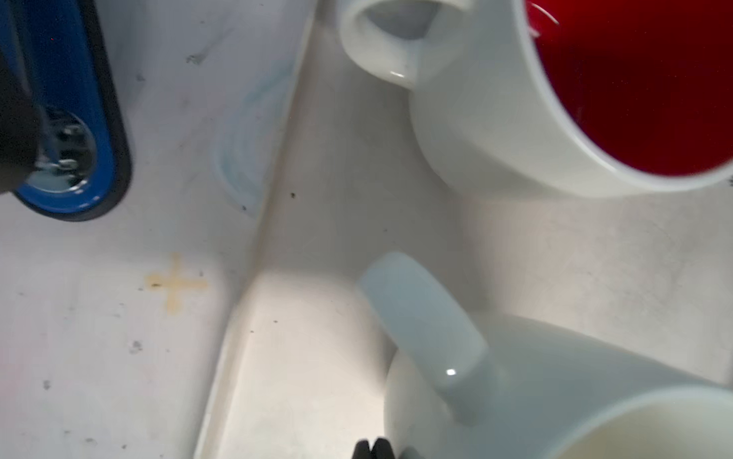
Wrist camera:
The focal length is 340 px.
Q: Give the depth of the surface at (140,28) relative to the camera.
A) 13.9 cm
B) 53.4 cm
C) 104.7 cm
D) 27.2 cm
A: A
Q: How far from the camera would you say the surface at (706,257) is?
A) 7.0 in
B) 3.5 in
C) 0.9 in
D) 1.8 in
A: A
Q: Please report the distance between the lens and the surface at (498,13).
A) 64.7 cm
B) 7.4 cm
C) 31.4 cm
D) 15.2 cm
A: B
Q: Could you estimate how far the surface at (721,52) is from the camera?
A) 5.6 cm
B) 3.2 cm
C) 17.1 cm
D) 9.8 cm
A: D
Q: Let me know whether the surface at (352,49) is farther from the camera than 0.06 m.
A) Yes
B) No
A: A
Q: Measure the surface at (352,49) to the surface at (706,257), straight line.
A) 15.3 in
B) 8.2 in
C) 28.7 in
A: B
